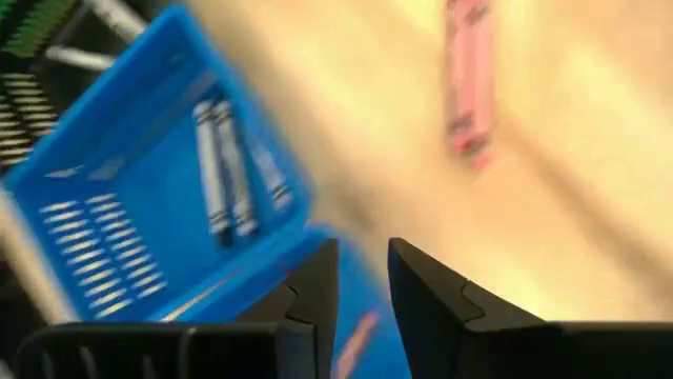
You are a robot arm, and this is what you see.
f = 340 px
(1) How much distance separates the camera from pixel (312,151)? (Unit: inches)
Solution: About 7.6 inches from the camera.
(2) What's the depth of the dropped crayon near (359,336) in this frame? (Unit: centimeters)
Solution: Close to 18.4 centimeters.
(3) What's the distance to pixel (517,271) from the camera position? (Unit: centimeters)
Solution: Around 16.5 centimeters.
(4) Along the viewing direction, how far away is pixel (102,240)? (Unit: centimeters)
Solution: Somewhere near 20.7 centimeters.
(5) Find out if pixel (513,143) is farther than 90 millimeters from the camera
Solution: Yes
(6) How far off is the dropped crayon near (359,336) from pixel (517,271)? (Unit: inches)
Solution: Close to 3.5 inches.
